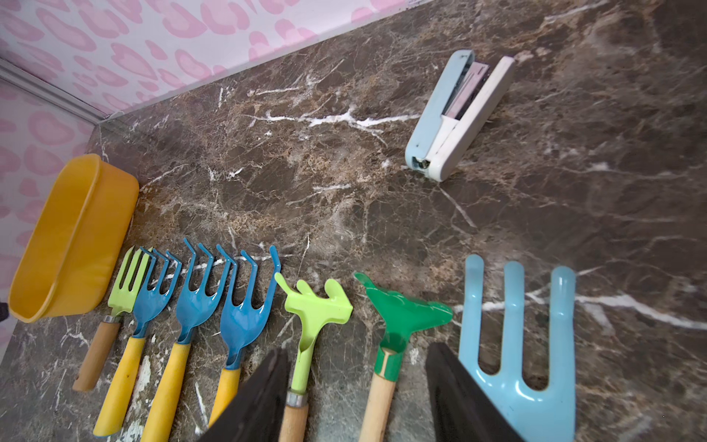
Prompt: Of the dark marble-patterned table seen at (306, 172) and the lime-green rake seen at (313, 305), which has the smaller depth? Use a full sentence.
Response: Of the dark marble-patterned table seen at (306, 172) and the lime-green rake seen at (313, 305), the one in front from the camera's view is the lime-green rake.

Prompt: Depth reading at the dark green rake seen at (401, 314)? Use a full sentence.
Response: The dark green rake seen at (401, 314) is at a depth of 19.8 centimeters.

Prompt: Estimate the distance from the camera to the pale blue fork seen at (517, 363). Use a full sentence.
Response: The camera sees the pale blue fork seen at (517, 363) at a depth of 16.2 centimeters.

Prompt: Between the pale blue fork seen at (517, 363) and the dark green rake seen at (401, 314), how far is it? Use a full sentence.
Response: The dark green rake seen at (401, 314) and the pale blue fork seen at (517, 363) sit about 7.9 centimeters from each other.

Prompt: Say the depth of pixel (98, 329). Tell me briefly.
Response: Pixel (98, 329) is at a depth of 35.7 centimeters.

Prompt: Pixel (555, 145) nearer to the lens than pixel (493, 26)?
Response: Yes

